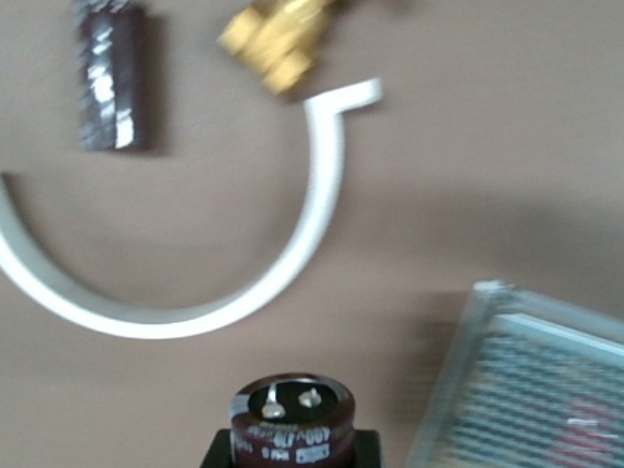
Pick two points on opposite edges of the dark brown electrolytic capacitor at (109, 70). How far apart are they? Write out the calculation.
True size ≈ 2.6 cm
Edges: (79, 70), (142, 70)
Size in pixels = 142 - 79 = 63 px
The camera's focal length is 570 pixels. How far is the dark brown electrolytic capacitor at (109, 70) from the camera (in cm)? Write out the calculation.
Depth = focal length × true size / size in pixels = 570 × 2.6 / 63 = 23.5 cm
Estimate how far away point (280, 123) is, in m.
0.258
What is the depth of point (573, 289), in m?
0.276
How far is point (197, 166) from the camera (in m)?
0.262
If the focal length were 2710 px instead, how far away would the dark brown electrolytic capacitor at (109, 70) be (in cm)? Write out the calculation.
Depth = focal length × true size / size in pixels = 2710 × 2.6 / 63 = 111.8 cm
